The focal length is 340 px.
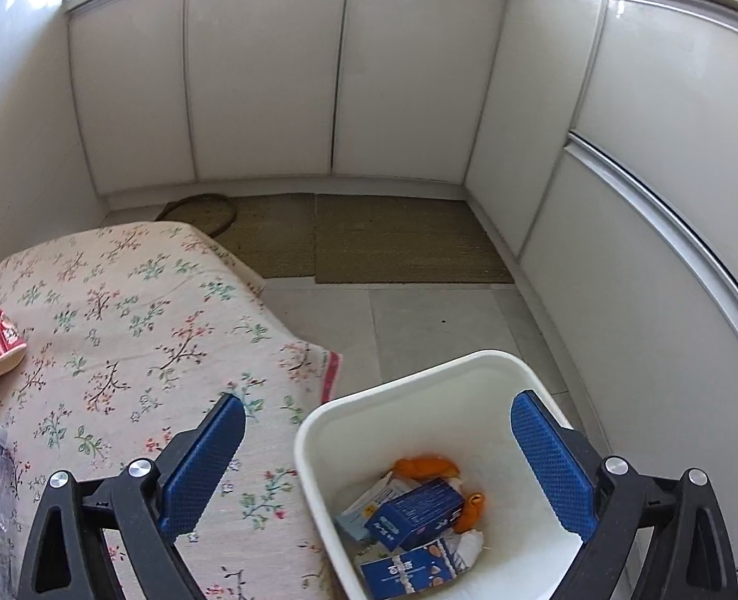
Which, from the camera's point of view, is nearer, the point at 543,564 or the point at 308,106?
the point at 543,564

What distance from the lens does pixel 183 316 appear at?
0.954 feet

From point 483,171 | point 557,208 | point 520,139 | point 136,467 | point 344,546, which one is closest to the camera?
point 136,467

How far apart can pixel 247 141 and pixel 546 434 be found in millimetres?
929

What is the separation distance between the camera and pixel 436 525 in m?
0.340

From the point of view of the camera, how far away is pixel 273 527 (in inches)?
6.99

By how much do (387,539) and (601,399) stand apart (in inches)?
15.22

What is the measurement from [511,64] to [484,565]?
0.967 m

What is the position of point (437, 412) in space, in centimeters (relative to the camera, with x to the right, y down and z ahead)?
(6.6, 10.9, 30.9)

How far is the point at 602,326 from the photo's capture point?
43.4 centimetres

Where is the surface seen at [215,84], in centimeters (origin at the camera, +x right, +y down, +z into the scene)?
(-39.1, -54.5, 65.2)

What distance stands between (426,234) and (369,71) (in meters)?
0.460

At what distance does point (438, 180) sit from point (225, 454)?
98.2 cm

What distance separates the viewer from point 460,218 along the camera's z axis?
0.949 meters

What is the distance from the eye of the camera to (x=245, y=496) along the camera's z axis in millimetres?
190

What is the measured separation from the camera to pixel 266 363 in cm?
27.0

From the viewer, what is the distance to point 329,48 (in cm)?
63.5

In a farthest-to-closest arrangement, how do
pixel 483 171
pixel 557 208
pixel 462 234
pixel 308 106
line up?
pixel 462 234
pixel 483 171
pixel 308 106
pixel 557 208

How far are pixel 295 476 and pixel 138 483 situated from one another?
17.2cm

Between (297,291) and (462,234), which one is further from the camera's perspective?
(462,234)

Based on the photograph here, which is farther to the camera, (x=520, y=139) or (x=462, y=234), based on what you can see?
(x=462, y=234)

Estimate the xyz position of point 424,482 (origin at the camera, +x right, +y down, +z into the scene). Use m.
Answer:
(0.075, 0.251, 0.408)

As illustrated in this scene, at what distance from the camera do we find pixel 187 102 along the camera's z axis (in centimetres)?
66.8
